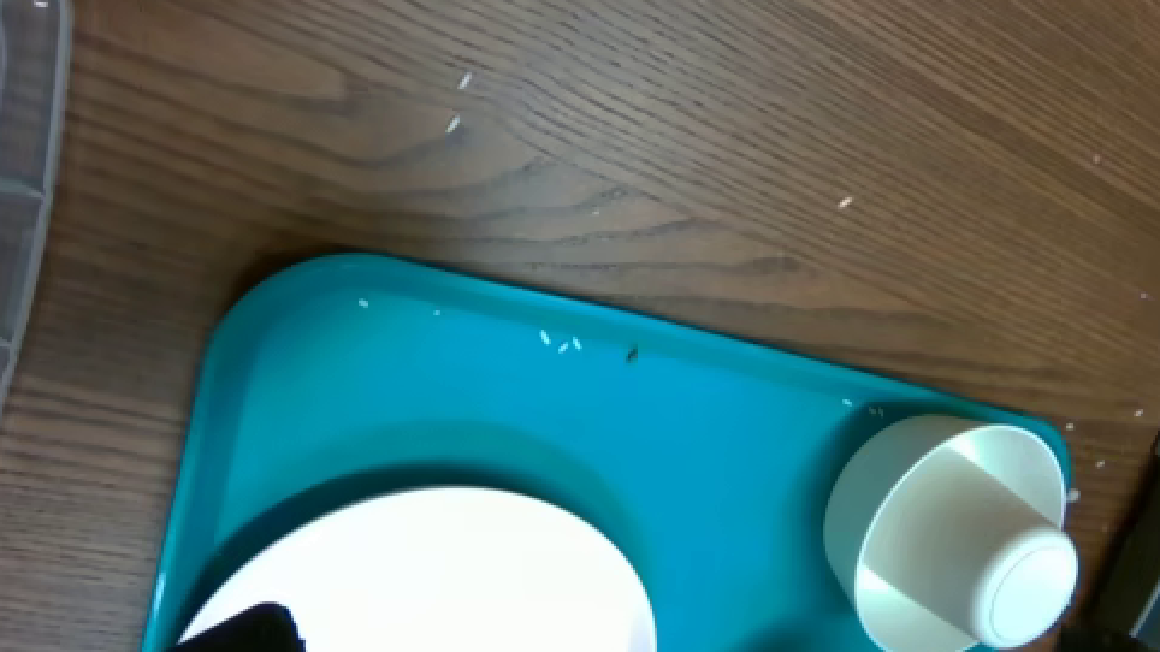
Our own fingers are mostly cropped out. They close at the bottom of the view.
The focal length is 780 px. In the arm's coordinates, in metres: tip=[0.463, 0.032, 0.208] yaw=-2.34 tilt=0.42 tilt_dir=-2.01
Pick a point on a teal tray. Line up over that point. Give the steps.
Teal tray: pixel (391, 383)
Where the gripper would land: (450, 295)
Gap right in the picture ≈ -0.022 m
Gap up in the picture ≈ -0.031 m
Picture right, in the arm's axes = (cos(yaw), sin(yaw)) = (cos(-2.34), sin(-2.34)) = (-0.696, -0.718)
Picture up, in the arm's axes = (-sin(yaw), cos(yaw)) = (0.718, -0.696)
Move = gap right × picture right + gap up × picture up = -0.022 × (-0.696, -0.718) + (-0.031) × (0.718, -0.696) = (-0.007, 0.037) m
New position = tip + move = (0.463, 0.032) + (-0.007, 0.037) = (0.456, 0.069) m
Distance to move = √((-0.007)² + 0.037²) = 0.038 m
Lined up to begin with (within 0.02 m)? 0.038 ≥ 0.02, so no
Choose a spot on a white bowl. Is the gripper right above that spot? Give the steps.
White bowl: pixel (465, 597)
Where the gripper would land: (450, 295)
Gap right in the picture ≈ -0.004 m
Gap up in the picture ≈ -0.121 m
Picture right, in the arm's axes = (cos(yaw), sin(yaw)) = (cos(-2.34), sin(-2.34)) = (-0.696, -0.718)
Picture up, in the arm's axes = (-sin(yaw), cos(yaw)) = (0.718, -0.696)
Move = gap right × picture right + gap up × picture up = -0.004 × (-0.696, -0.718) + (-0.121) × (0.718, -0.696) = (-0.084, 0.087) m
New position = tip + move = (0.463, 0.032) + (-0.084, 0.087) = (0.379, 0.119) m
Distance to move = √((-0.084)² + 0.087²) = 0.121 m
Lined up (within 0.02 m)? 0.121 ≥ 0.02, so no
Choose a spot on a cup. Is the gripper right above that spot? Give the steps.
Cup: pixel (951, 556)
Where the gripper would land: (450, 295)
Gap right in the picture ≈ 0.180 m
Gap up in the picture ≈ -0.110 m
Picture right, in the arm's axes = (cos(yaw), sin(yaw)) = (cos(-2.34), sin(-2.34)) = (-0.696, -0.718)
Picture up, in the arm's axes = (-sin(yaw), cos(yaw)) = (0.718, -0.696)
Move = gap right × picture right + gap up × picture up = 0.180 × (-0.696, -0.718) + (-0.110) × (0.718, -0.696) = (-0.204, -0.053) m
New position = tip + move = (0.463, 0.032) + (-0.204, -0.053) = (0.259, -0.021) m
Distance to move = √((-0.204)² + (-0.053)²) = 0.211 m
Lined up (within 0.02 m)? 0.211 ≥ 0.02, so no
